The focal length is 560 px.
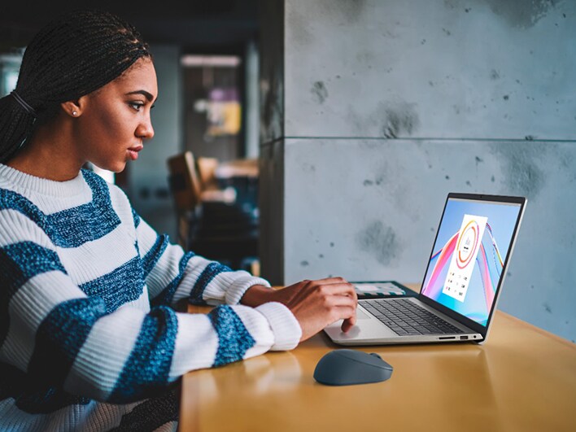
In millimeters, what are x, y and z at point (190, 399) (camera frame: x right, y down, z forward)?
(-137, 259, 782)

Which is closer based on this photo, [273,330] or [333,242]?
[273,330]

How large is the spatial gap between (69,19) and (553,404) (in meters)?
1.08

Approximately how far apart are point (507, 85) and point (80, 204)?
1419mm

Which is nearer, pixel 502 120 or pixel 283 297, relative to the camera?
pixel 283 297

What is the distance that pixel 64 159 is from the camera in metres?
1.14

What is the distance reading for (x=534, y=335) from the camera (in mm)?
1143

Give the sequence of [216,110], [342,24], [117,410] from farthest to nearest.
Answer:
[216,110], [342,24], [117,410]

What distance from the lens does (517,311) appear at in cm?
192

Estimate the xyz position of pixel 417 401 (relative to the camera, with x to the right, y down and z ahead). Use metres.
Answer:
(0.18, 0.26, 0.79)

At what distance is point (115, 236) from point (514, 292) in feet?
4.46

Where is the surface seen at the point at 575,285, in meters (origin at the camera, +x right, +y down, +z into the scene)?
(0.99, 0.24, 1.94)

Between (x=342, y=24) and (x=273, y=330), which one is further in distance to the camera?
(x=342, y=24)

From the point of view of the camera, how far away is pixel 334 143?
71.4 inches

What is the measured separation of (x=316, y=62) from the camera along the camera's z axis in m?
1.78

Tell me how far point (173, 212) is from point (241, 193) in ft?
4.07

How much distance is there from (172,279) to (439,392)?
77 centimetres

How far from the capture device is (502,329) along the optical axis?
119 cm

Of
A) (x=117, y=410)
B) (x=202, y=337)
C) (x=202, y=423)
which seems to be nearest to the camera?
(x=202, y=423)

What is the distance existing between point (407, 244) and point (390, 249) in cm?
6

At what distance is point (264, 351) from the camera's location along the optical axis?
96 centimetres

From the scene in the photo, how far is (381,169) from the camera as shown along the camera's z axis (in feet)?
6.08

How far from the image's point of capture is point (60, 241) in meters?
1.05
